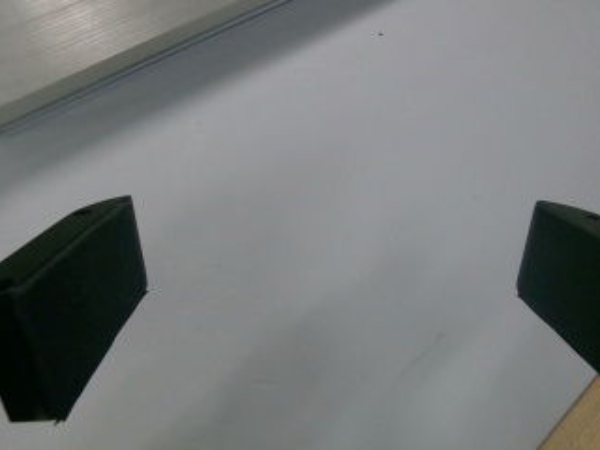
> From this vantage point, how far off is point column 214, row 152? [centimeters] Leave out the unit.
20.5
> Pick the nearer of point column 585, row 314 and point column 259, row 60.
point column 585, row 314
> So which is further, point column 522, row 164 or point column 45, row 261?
point column 522, row 164
